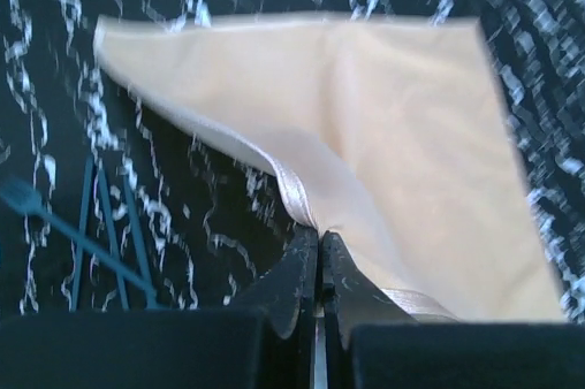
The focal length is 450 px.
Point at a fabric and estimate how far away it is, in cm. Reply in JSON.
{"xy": [372, 116], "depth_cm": 51.1}
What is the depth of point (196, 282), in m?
0.416
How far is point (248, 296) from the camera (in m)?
0.090
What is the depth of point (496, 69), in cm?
59.4
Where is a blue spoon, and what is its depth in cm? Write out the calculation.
Pixel: (17, 193)
Opposite edges: (2, 183), (149, 293)
Apparent span = sqrt((149 - 2)^2 + (293 - 183)^2) = 184 px
True span: about 17.1 cm
Distance from the camera = focal length * true span / apparent span = 450 * 17.1 / 184 = 41.8 cm
